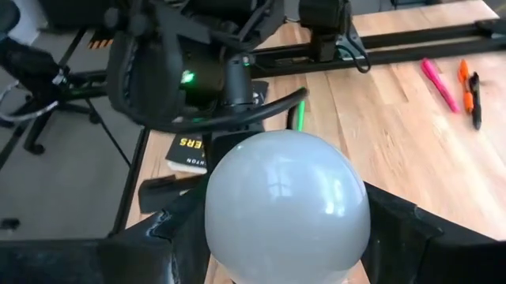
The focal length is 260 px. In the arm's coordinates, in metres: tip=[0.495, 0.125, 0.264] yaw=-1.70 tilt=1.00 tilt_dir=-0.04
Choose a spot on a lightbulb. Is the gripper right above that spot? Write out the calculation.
Lightbulb: at (286, 203)
Spot straight below the gripper: (283, 187)
Gap right in the picture ~ 0.003 m
Gap up in the picture ~ -0.020 m
Picture right, in the arm's axes = (cos(yaw), sin(yaw)) = (cos(-1.70), sin(-1.70)) = (-0.129, -0.992)
Picture up, in the arm's axes = (-sin(yaw), cos(yaw)) = (0.992, -0.129)
Move = gap right * picture right + gap up * picture up = 0.003 * (-0.129, -0.992) + (-0.020) * (0.992, -0.129) = (-0.020, 0.000) m
Target = tip + move = (0.495, 0.125) + (-0.020, 0.000) = (0.475, 0.125) m
Length of the move = sqrt((-0.020)**2 + 0.000**2) = 0.02000 m
Lined up (within 0.02 m)? 0.02000 >= 0.02, so no
